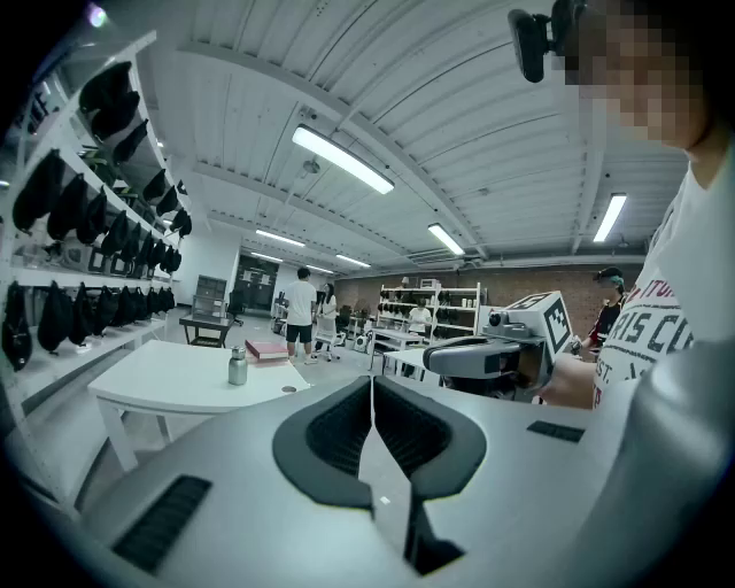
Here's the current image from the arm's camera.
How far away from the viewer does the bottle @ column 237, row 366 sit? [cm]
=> 52.0cm
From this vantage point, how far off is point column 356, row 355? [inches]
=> 156.2in
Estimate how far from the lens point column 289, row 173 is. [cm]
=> 217.2cm
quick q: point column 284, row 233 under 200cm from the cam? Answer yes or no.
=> no
